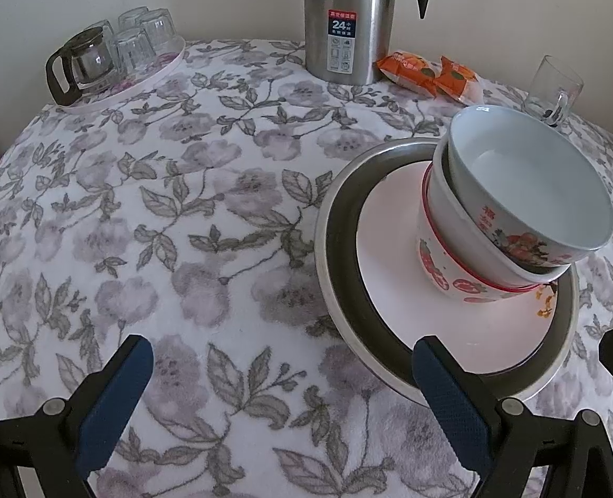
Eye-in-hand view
Operator: What distance is the spot at 117,58 from the camera at, in millimetres? Roughly is fine. Just the number.
Robot: 385
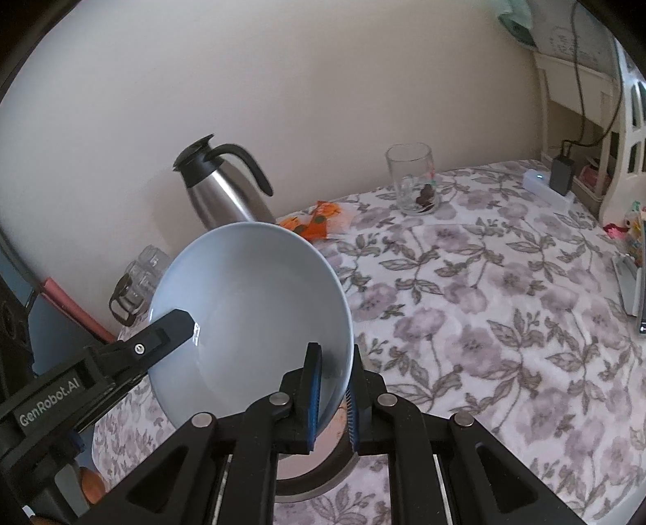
Operator: What distance is the spot at 466,91 from the camera at, in millimetres? Roughly is fine. Just the number.
Robot: 377
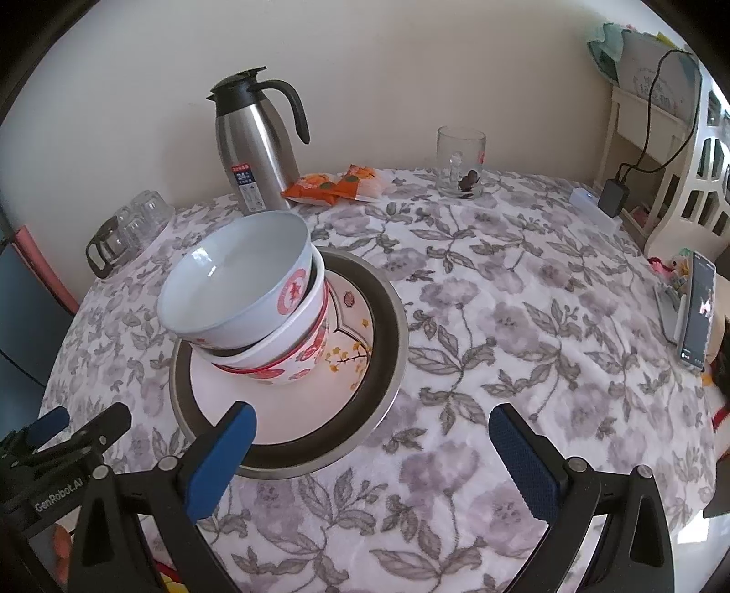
Operator: What distance is the spot at 490,514 from the camera at, in millimetres? Roughly is fine. Just the number.
Robot: 177
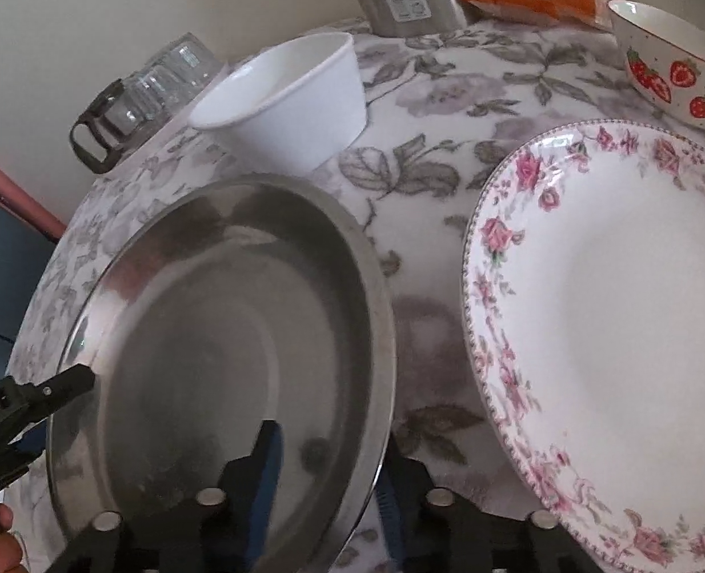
Operator: What distance is the spot at 426,133 from the camera at, in millimetres? Roughly is fine. Just the number.
Robot: 192
